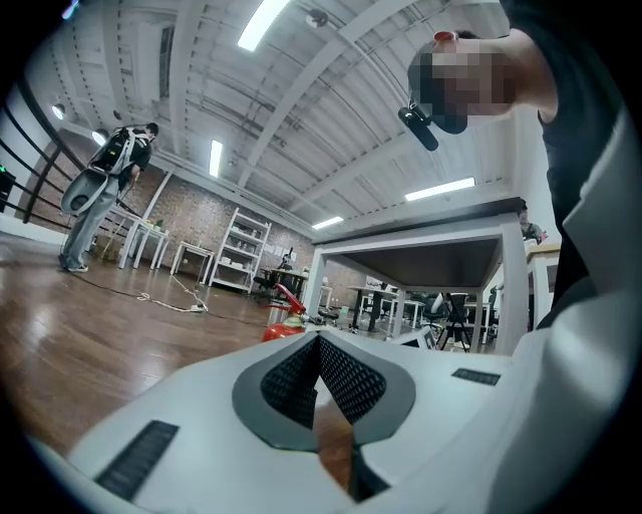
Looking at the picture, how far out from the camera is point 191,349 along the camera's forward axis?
0.62 meters

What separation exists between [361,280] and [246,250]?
5.86 metres

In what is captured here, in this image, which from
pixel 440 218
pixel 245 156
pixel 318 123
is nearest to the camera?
pixel 440 218

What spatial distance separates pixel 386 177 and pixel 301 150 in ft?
6.20

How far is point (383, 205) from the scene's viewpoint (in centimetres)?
385.8

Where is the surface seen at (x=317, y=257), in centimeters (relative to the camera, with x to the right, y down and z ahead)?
(-0.2, 1.8, 74.7)

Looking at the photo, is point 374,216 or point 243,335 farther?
point 374,216

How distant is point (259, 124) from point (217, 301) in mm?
3188

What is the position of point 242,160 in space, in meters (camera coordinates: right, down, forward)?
(-1.899, -2.359, 3.205)

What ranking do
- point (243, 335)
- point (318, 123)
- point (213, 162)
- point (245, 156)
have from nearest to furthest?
point (243, 335)
point (318, 123)
point (213, 162)
point (245, 156)

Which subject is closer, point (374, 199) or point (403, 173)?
point (403, 173)

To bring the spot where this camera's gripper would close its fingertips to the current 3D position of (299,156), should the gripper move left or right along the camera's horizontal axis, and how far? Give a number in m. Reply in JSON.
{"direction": "left", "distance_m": 0.402}

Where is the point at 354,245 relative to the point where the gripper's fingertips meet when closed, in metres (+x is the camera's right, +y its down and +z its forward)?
(0.137, -0.087, 0.475)

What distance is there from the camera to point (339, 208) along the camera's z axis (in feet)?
14.95

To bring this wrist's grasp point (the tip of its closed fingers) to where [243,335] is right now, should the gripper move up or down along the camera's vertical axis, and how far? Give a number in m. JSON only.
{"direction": "down", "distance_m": 0.632}

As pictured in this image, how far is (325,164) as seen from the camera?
2971mm

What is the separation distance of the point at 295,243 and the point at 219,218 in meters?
2.67

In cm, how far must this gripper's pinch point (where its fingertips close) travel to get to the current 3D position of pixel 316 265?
62.3

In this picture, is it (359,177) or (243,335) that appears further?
(359,177)

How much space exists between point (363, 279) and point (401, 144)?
22.181 ft

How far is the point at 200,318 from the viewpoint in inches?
43.93

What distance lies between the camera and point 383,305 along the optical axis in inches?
213.47

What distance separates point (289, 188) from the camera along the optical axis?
3.86 metres

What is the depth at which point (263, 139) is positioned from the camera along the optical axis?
2.19m

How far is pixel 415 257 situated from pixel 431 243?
0.873 feet

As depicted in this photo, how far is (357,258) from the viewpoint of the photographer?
0.87m

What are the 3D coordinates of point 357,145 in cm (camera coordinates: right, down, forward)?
(71.9, -197.7, 234.6)
